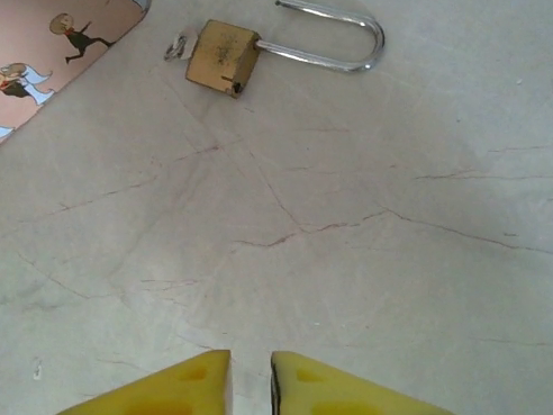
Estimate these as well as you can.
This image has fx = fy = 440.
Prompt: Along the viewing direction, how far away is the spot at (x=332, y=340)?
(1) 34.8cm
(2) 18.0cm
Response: 2

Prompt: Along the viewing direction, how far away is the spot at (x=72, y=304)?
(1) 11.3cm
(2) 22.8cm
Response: 2

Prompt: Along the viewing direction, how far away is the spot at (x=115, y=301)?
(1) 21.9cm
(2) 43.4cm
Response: 1

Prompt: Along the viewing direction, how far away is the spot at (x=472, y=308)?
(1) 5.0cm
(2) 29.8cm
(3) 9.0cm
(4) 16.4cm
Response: 4

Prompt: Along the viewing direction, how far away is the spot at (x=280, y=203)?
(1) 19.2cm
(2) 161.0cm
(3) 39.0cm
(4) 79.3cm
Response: 1

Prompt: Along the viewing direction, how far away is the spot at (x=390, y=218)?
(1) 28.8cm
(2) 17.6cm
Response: 2

